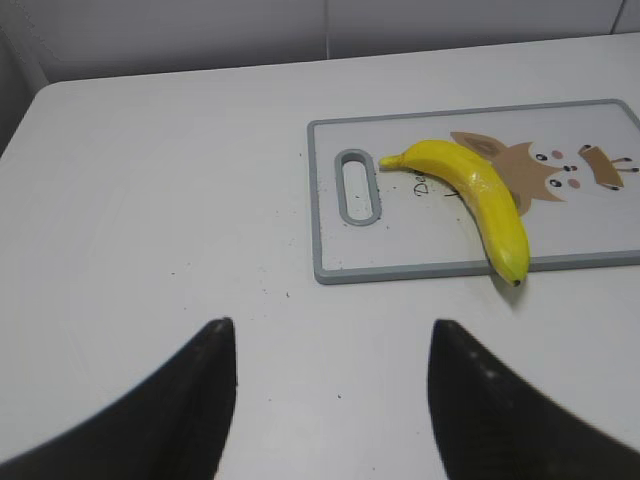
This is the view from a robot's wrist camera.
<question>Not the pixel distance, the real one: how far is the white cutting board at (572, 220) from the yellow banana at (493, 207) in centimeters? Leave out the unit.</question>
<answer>8.5</answer>
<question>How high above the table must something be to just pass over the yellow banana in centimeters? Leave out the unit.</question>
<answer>3.7</answer>
